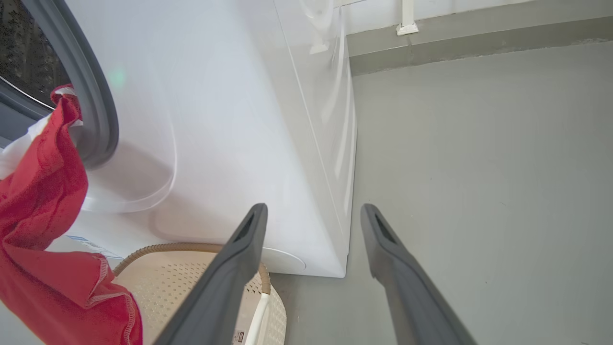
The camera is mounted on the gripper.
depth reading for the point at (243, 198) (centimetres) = 26
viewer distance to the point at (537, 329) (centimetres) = 31
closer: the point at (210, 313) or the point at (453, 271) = point at (210, 313)
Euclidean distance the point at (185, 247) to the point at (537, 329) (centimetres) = 54
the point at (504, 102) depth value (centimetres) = 62
